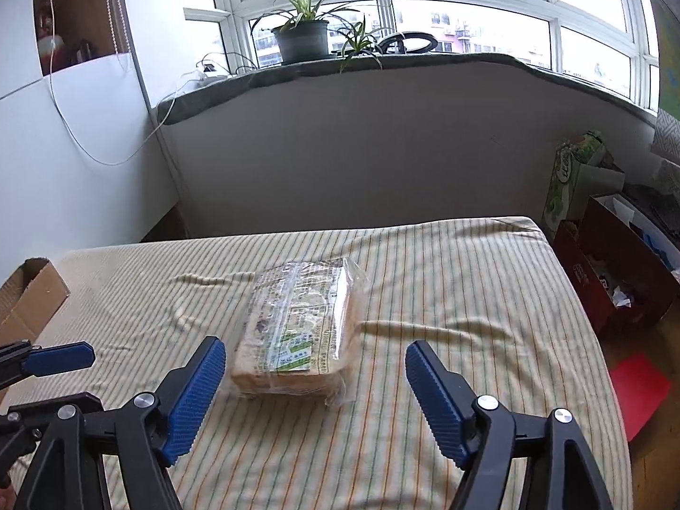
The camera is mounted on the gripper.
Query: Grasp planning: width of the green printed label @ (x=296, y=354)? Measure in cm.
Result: 2.2 cm
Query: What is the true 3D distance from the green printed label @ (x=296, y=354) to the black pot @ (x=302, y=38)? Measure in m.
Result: 0.716 m
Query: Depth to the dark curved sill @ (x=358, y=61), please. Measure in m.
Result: 0.509 m
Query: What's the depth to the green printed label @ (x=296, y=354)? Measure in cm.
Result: 17.7 cm
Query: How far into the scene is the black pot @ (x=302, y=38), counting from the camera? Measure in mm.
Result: 551 mm
